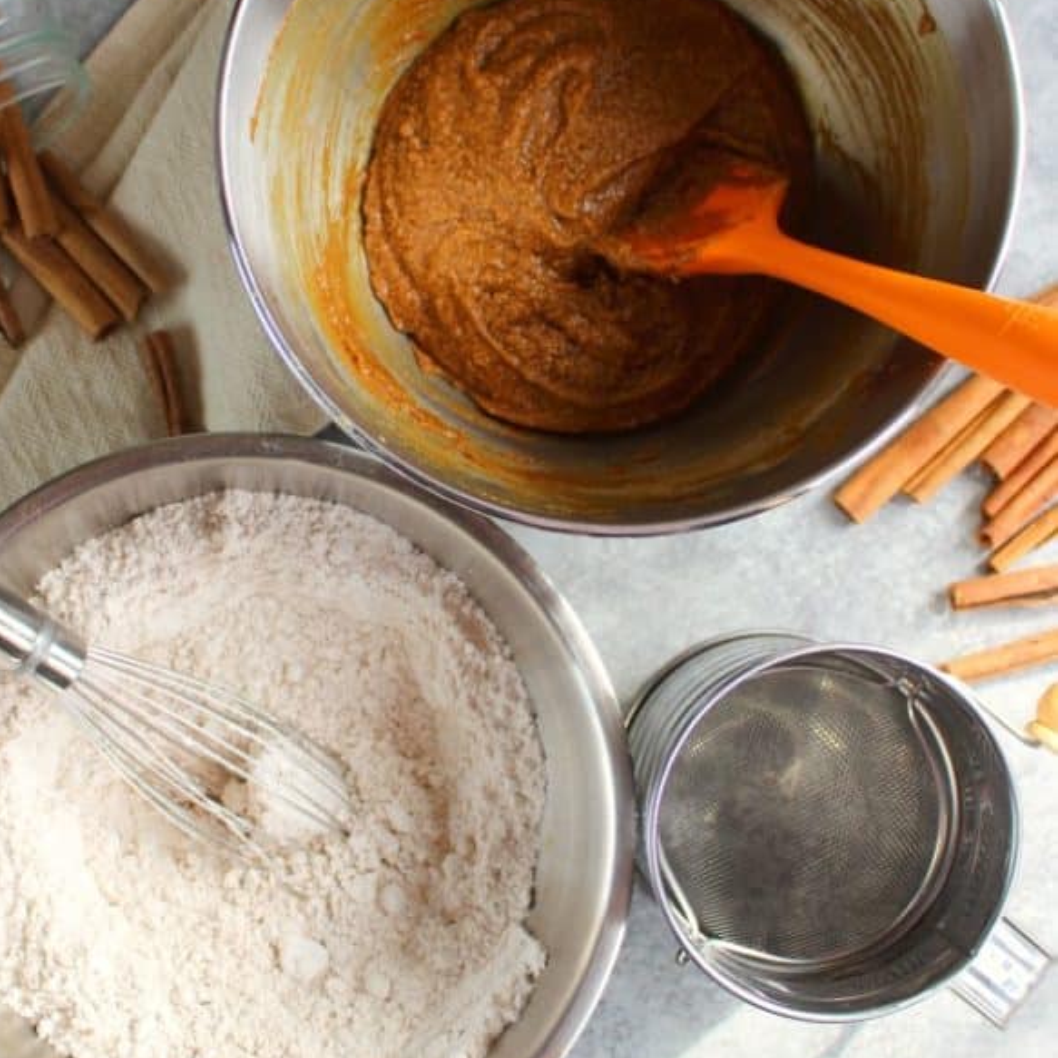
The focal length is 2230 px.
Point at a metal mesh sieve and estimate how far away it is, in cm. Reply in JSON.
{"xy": [822, 822], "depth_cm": 71.0}
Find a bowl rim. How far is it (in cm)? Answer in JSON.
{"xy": [225, 187], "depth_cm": 58.8}
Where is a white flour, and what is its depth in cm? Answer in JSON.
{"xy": [233, 931], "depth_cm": 67.2}
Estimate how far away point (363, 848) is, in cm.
67.3
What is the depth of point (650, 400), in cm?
65.3
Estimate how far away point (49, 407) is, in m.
0.710
